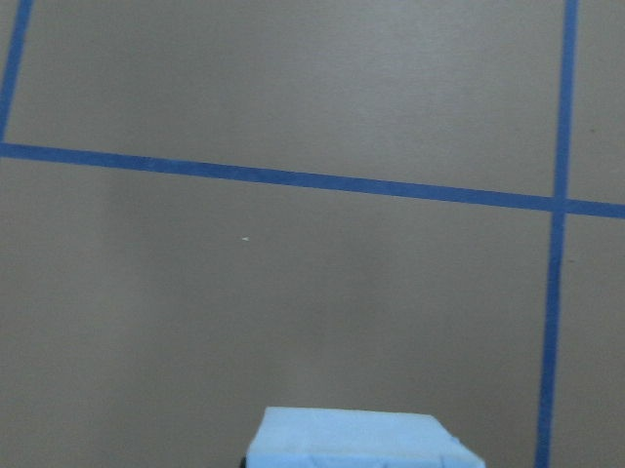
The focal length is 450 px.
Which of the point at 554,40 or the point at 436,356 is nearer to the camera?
the point at 436,356

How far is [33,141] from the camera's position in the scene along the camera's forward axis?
0.988 feet

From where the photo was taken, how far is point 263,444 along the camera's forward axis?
152 millimetres

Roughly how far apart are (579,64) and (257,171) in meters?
0.25

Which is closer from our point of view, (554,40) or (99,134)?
(99,134)

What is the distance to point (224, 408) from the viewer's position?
290 mm

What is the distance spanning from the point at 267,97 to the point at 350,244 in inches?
4.66

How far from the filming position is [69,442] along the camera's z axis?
0.28m

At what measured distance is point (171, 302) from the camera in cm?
29.6

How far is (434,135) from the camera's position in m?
0.32

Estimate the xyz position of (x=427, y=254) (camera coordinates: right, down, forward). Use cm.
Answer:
(7.9, 1.6, 31.0)

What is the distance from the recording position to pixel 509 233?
0.32 m

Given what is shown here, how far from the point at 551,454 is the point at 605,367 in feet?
0.23

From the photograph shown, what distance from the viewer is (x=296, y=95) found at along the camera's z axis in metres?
0.32

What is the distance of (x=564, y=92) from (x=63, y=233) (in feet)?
1.20

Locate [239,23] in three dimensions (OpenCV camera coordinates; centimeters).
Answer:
(-5.2, -14.8, 32.0)

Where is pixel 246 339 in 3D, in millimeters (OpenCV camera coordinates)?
(-43, 71, 296)

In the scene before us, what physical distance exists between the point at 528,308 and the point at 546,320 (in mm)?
15

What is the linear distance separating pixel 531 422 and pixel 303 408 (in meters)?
0.15

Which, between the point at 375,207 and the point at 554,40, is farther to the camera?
the point at 554,40

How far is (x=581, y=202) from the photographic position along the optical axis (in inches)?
12.65
